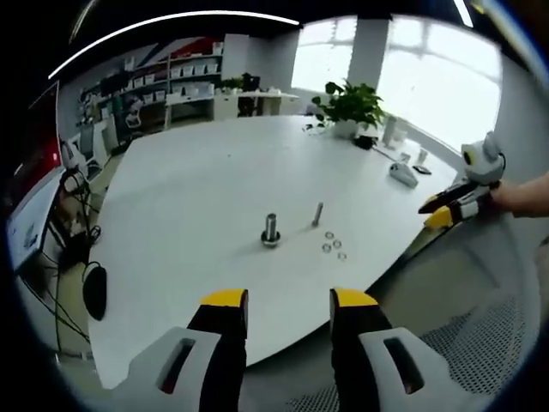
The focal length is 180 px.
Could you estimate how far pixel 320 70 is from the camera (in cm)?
281.9

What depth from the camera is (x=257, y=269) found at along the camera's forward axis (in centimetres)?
29.8

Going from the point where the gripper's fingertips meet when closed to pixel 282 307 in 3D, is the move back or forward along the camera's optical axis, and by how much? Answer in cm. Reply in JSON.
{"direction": "forward", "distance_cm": 12.7}

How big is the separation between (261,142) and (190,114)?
4549 mm

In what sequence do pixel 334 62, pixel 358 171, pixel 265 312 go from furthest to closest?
pixel 334 62
pixel 358 171
pixel 265 312

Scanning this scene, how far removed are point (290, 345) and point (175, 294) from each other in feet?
0.65

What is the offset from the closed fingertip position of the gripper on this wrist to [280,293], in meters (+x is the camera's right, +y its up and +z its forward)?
(-0.007, -0.084, 0.145)

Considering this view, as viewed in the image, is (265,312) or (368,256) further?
(368,256)

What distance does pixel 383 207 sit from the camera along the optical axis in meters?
0.48

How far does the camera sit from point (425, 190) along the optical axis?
639 millimetres

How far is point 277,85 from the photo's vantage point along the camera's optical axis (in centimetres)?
389.6

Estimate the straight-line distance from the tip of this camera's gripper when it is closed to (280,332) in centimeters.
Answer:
15.9

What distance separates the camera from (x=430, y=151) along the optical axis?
1727 mm

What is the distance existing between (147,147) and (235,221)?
0.75 metres

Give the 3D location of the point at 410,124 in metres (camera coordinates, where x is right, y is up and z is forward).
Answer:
(1.689, 1.146, 1.847)

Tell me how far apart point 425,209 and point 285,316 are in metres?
0.30

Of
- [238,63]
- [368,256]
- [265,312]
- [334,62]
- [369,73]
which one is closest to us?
[265,312]

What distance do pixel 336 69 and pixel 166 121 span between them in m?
3.17

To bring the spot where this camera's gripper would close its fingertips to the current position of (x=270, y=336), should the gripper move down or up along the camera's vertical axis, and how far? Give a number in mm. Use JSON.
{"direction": "down", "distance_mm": 131}

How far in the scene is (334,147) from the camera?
0.83 metres

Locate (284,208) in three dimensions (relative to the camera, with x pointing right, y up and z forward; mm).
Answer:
(-4, 3, 431)

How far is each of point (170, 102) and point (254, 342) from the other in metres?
3.03

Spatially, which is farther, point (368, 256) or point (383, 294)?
point (368, 256)

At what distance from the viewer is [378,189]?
565mm

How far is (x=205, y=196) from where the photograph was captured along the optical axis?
1.406ft

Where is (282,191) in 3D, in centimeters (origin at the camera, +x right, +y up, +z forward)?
(-0.9, 4.6, 48.1)
